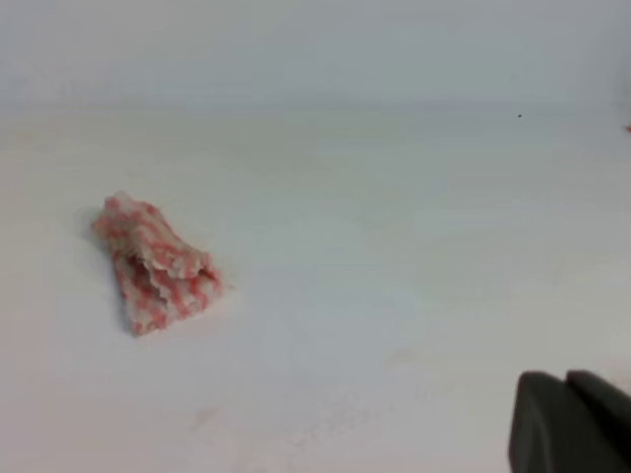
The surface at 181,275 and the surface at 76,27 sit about 0.309 m from each other.
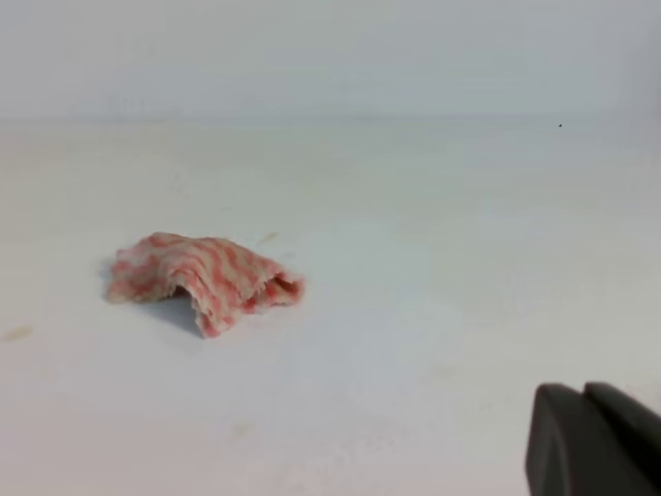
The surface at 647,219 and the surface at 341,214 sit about 0.248 m from each other.
